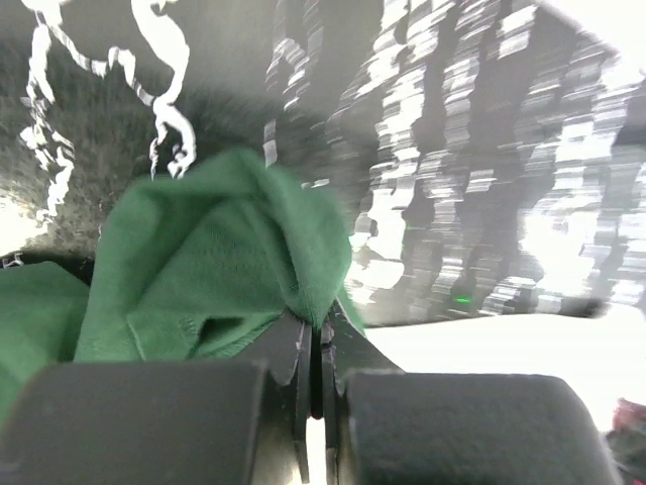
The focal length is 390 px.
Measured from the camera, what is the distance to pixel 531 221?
314 millimetres

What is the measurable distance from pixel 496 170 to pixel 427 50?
3.98 inches

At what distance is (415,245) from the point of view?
0.878 ft

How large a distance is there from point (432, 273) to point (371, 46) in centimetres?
15.3

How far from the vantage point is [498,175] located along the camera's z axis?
286 mm

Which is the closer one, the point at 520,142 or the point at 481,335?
the point at 520,142

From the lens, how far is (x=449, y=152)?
26.1 cm

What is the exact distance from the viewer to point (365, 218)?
0.245m

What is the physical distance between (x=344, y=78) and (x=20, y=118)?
0.501 feet

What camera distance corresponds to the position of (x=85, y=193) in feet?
0.579

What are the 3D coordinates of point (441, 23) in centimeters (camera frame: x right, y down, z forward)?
(7.0, -13.4, 23.4)

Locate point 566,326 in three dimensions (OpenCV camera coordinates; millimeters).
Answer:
(224, 74, 360)

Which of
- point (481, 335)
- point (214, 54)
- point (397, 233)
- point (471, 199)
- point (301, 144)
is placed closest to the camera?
point (214, 54)

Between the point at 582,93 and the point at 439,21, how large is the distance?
15.1 cm

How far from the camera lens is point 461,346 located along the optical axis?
306 millimetres

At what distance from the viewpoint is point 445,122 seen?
0.253 m

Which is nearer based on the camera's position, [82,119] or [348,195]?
[82,119]

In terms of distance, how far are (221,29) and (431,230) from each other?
0.176 metres

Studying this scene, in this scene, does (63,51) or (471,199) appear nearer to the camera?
(63,51)

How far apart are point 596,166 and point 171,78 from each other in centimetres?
34.0

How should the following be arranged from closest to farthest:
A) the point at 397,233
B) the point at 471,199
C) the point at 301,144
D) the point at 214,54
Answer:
the point at 214,54 → the point at 301,144 → the point at 397,233 → the point at 471,199

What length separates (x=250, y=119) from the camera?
0.656 ft

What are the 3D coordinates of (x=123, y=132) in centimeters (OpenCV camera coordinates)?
(-9.1, -5.1, 17.7)
